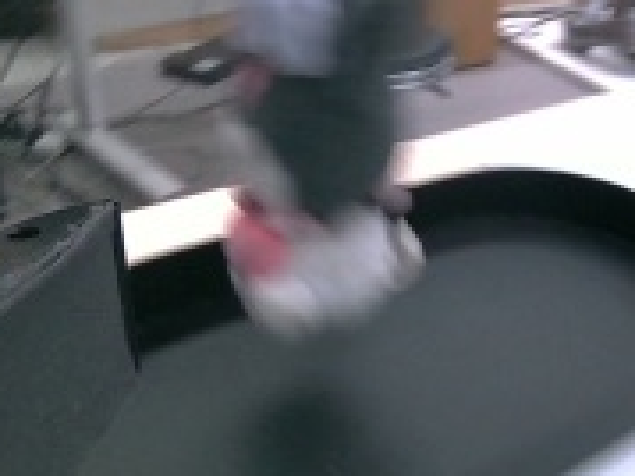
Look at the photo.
### Judging by depth only, is the toy near (317, 161) nearer to the viewer than the tray near (558, 353)?
yep

### Which is closer: pixel (619, 332), pixel (551, 83)?
pixel (619, 332)

### Let me check the distance from pixel (498, 374) to the toy near (317, 161). A rough figure will do.
around 5 inches

### Pixel (211, 413) closer than 20 inches to the lens?
yep

### Tell me the distance from the camera to pixel (271, 5). A rough figure will do.
around 9 inches

### Is pixel (445, 222) at a shallower depth than pixel (572, 83)?
yep

### Please report the distance between the lens and pixel (498, 374). A rough figure will do.
around 12 inches

